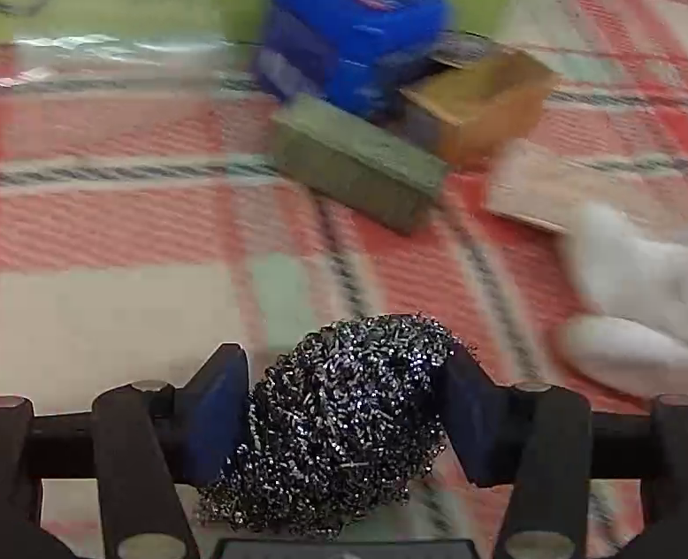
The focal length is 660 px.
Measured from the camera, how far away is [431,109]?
9.19 inches

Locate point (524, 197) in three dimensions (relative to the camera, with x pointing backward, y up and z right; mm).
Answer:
(-251, 31, 71)

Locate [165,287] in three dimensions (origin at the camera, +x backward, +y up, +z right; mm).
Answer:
(-195, -3, -54)

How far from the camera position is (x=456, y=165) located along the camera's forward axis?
0.827 ft

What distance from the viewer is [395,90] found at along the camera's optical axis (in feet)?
0.79

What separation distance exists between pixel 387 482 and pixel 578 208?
0.15 meters

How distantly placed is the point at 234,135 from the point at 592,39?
249mm

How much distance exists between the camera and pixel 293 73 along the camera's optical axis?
244 millimetres

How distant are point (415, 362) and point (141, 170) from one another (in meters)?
0.13

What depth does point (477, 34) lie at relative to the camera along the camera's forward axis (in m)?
0.31

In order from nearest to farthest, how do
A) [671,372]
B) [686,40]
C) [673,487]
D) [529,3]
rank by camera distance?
[673,487], [671,372], [529,3], [686,40]

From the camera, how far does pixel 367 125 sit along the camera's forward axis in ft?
0.74

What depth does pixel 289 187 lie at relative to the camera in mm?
232

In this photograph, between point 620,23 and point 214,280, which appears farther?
point 620,23

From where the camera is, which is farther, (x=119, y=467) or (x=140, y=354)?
(x=140, y=354)

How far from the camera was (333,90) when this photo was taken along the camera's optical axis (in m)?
0.23

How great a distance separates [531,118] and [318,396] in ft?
0.65

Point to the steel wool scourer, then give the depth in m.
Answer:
[343,420], 0.131 m
